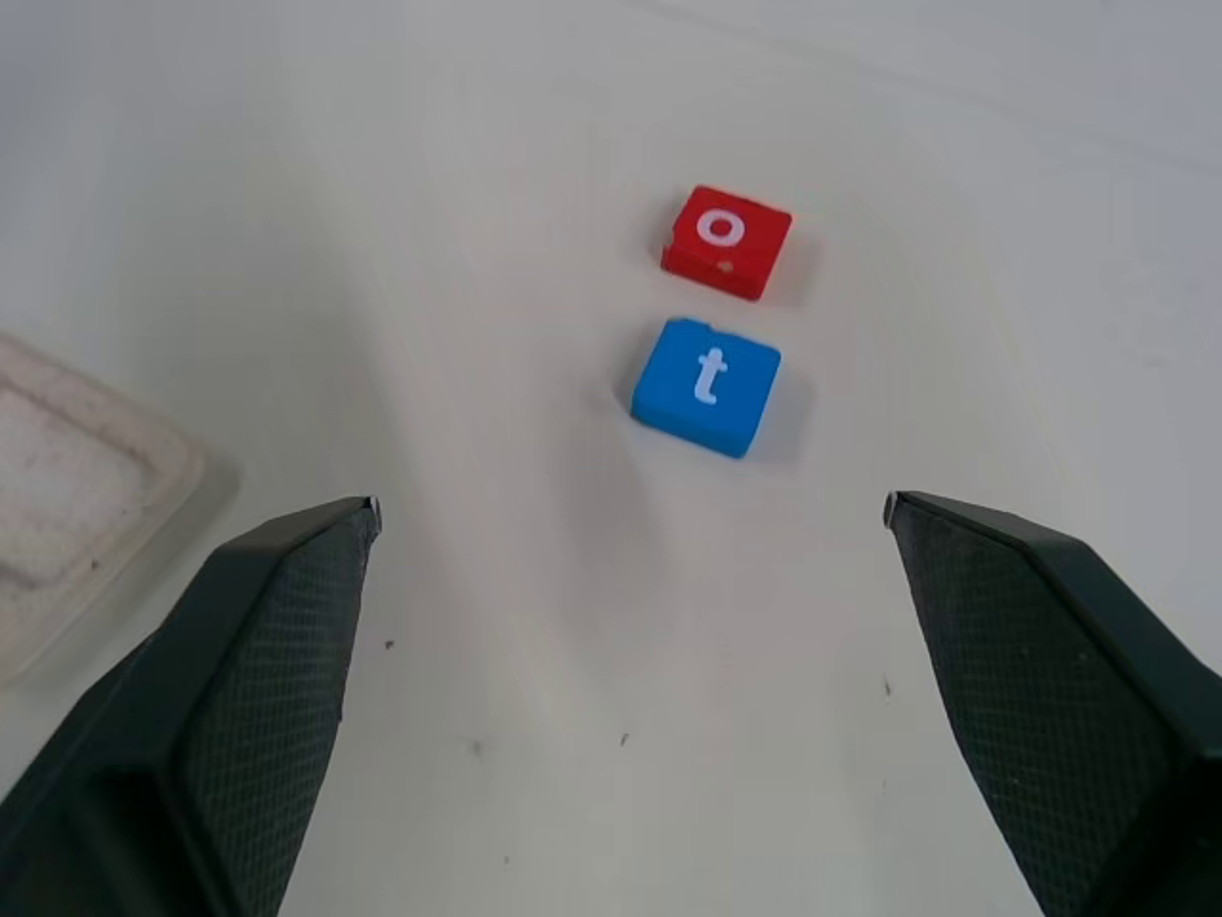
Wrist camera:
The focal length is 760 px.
The blue block at <707, 381> sits 0.19 metres from the camera.
The blue block at <707, 381> has a width of 0.03 metres.
